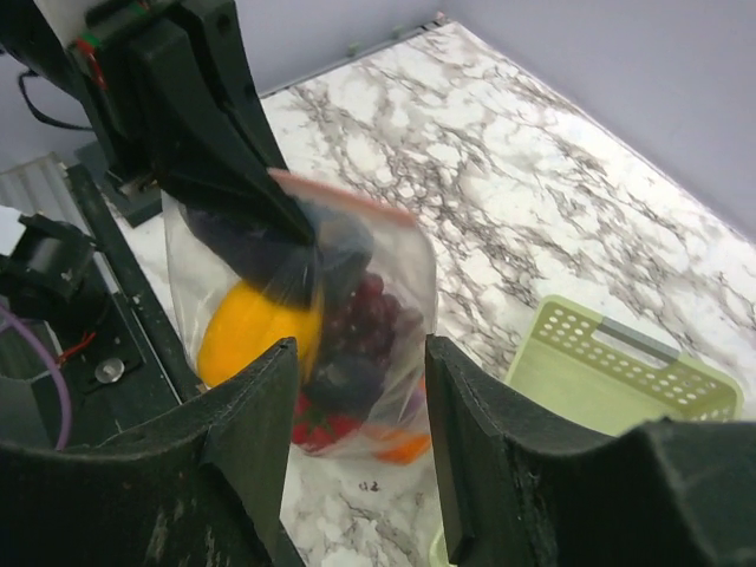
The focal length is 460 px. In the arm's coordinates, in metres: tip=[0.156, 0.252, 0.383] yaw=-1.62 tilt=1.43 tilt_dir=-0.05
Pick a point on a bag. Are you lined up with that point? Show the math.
Bag: pixel (352, 295)
Spot straight below the gripper: (362, 502)
Error right in the picture ≈ -0.006 m
Error up in the picture ≈ 0.066 m
Picture right, in the arm's axes = (cos(yaw), sin(yaw)) = (cos(-1.62), sin(-1.62)) = (-0.049, -0.999)
Picture up, in the arm's axes = (-sin(yaw), cos(yaw)) = (0.999, -0.049)
Move = error right × picture right + error up × picture up = -0.006 × (-0.049, -0.999) + 0.066 × (0.999, -0.049) = (0.066, 0.003) m
Goal = tip + move = (0.156, 0.252) + (0.066, 0.003) = (0.222, 0.255) m
Length of the move = √(0.066² + 0.003²) = 0.066 m
Lined up (within 0.02 m)? 0.066 ≥ 0.02, so no
